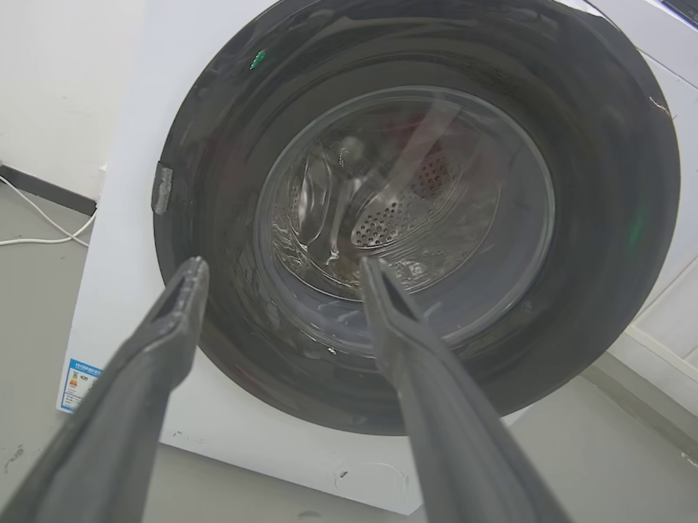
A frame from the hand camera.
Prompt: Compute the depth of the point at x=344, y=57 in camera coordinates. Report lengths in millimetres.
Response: 311 mm

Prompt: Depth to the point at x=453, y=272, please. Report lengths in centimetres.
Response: 49.4 cm

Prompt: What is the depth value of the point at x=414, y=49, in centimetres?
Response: 31.6 cm

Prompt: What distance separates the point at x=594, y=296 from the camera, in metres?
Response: 0.424 m

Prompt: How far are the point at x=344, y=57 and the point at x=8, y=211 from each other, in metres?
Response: 1.057 m

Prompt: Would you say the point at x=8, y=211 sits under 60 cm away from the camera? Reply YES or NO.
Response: NO

